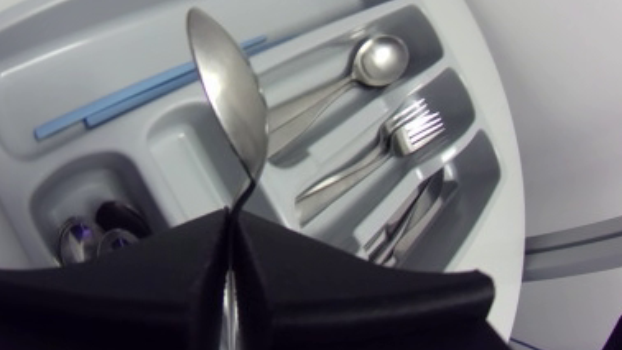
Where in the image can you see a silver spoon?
[224, 97]

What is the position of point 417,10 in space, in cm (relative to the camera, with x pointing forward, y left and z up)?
(31.2, -10.3, 14.5)

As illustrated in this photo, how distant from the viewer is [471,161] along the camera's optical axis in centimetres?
35.8

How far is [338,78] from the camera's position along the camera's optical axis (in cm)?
30.2

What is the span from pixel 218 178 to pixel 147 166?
0.171 feet

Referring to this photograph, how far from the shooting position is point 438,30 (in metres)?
0.319

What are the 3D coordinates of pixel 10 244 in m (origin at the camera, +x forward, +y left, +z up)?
(0.147, 0.152, -0.043)

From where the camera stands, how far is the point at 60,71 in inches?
6.84

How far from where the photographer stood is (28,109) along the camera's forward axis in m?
0.161

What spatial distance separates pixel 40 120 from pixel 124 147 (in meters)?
0.063

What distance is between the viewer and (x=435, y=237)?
0.308 metres

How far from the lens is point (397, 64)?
1.061 feet

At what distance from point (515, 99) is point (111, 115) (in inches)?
26.22

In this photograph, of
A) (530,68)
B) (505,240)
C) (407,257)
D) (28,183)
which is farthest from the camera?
(530,68)

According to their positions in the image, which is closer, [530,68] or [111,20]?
[111,20]

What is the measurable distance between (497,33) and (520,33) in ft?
0.145

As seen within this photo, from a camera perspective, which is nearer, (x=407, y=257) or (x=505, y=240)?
(x=407, y=257)

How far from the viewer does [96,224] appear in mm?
165
